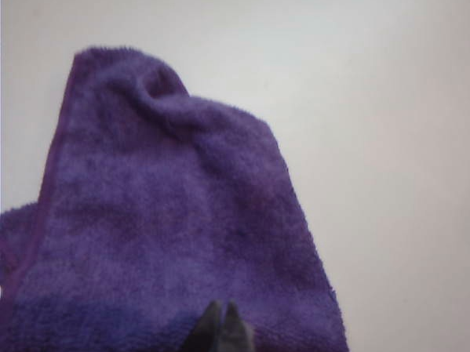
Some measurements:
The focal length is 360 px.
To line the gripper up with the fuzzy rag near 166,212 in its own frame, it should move 3.8 centimetres to the left and 2.6 centimetres down.
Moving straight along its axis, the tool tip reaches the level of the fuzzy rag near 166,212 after 8.4 centimetres.
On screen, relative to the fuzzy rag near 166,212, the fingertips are lower.
